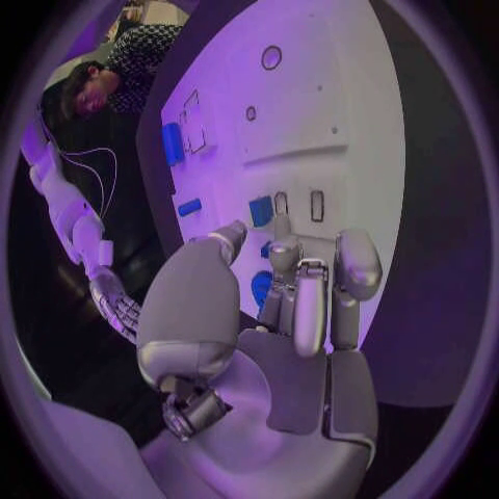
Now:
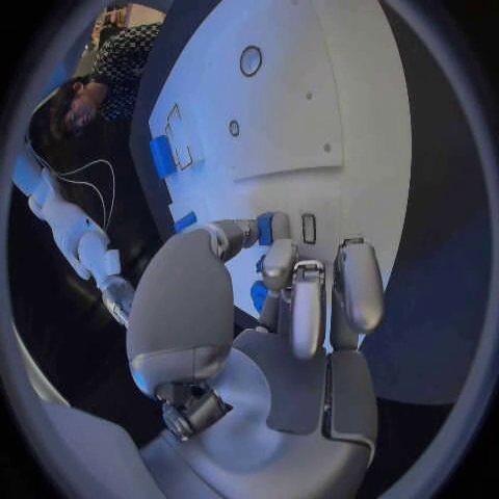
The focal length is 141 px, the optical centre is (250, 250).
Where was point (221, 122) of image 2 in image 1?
[239, 108]
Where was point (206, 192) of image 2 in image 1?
[214, 178]
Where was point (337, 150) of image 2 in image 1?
[343, 131]
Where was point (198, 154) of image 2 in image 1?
[211, 139]
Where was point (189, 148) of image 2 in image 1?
[204, 131]
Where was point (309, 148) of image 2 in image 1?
[318, 130]
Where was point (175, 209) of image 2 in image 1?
[178, 197]
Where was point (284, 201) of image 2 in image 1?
[293, 180]
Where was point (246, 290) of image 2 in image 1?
[245, 285]
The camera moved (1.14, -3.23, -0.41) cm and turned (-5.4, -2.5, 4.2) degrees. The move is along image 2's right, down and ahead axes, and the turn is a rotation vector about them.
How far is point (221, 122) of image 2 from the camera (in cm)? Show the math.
In image 1: (239, 108)
Lens distortion: too large to triangulate
Estimated depth ≈ 11.8 cm
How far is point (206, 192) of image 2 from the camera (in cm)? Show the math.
In image 1: (214, 178)
Lens distortion: too large to triangulate
Estimated depth ≈ 19.0 cm
